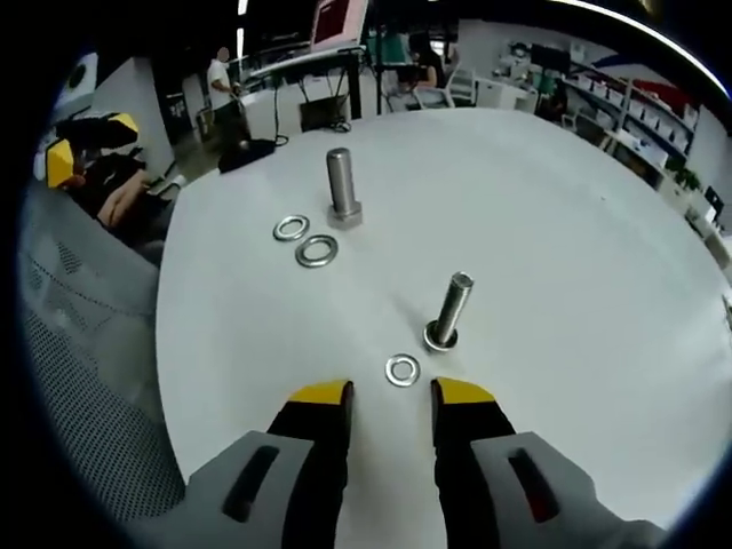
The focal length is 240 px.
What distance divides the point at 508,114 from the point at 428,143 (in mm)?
546

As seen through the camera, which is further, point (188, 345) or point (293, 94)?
point (293, 94)

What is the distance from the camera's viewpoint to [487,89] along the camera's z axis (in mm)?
2438

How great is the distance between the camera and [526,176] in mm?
286

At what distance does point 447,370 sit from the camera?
12.8 cm

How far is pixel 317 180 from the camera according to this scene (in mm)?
274

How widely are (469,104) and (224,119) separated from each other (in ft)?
11.545

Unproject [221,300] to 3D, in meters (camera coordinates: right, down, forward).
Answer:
(-0.130, 0.022, 0.162)

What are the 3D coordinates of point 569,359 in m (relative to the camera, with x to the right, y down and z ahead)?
(0.127, 0.059, 0.122)

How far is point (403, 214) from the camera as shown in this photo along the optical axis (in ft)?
0.725

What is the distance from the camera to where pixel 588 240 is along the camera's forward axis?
7.86 inches

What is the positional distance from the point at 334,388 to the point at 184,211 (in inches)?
14.09

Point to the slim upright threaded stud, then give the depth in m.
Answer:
(447, 311), 0.106 m

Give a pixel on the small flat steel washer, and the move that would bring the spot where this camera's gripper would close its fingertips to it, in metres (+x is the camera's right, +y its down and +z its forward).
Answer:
(402, 368), offset (-0.001, -0.001, 0.003)

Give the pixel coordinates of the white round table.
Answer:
(595, 297)

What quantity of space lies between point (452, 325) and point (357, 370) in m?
0.059

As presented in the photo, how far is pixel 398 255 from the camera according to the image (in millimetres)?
187

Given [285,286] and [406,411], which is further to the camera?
[285,286]

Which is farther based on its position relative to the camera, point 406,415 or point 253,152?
point 253,152

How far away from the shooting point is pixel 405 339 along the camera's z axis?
0.466ft
